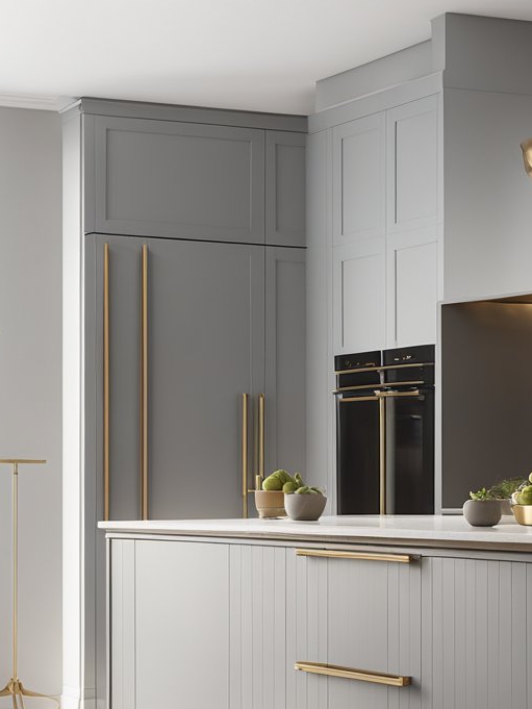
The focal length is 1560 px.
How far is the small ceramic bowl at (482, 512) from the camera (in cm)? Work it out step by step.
Edges: (462, 512), (502, 512)
True span: about 10.6 cm
Apparent span = 502 - 462 = 40 px
Depth = focal length * true span / apparent span = 1560 * 10.6 / 40 = 413.4 cm
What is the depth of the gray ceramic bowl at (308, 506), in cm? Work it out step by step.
Edges: (284, 505), (326, 505)
True span: about 13.0 cm
Apparent span = 326 - 284 = 42 px
Depth = focal length * true span / apparent span = 1560 * 13.0 / 42 = 482.9 cm
